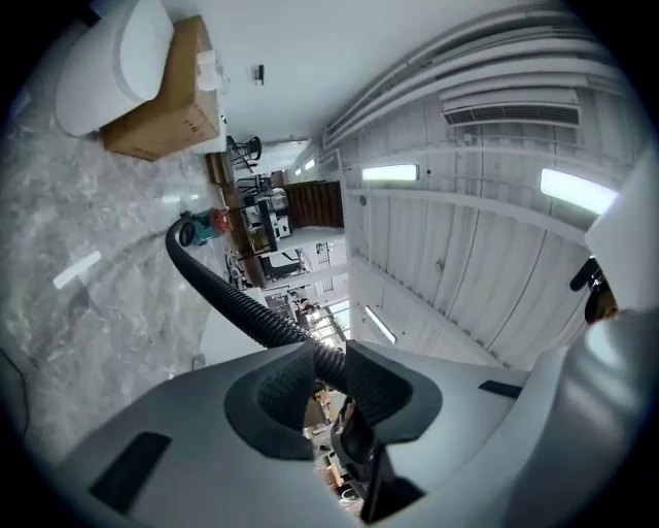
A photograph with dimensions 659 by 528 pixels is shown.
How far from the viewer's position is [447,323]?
73.85 inches

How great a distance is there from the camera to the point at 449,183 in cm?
143.0

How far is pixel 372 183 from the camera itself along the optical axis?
274.0cm

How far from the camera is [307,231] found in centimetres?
468.0

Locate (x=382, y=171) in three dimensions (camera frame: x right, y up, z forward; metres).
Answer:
(0.779, 1.361, 1.979)

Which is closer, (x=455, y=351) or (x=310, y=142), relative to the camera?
(x=455, y=351)

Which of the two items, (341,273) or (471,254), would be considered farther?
(341,273)

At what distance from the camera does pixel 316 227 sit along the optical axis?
488.5 centimetres

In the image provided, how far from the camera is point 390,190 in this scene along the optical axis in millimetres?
2190

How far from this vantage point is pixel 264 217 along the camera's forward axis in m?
2.673

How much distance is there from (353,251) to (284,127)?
11.265 feet

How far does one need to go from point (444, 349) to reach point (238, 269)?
370.0cm

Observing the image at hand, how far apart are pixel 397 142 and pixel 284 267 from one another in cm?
375.1

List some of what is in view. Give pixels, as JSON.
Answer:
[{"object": "hose", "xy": [222, 295]}]

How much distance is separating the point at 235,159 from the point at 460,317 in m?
5.022

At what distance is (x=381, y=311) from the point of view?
378.4 cm

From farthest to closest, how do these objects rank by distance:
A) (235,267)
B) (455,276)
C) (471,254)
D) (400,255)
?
(400,255)
(235,267)
(455,276)
(471,254)

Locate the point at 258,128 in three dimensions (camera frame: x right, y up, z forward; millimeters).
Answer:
(-1390, 2771, 2372)
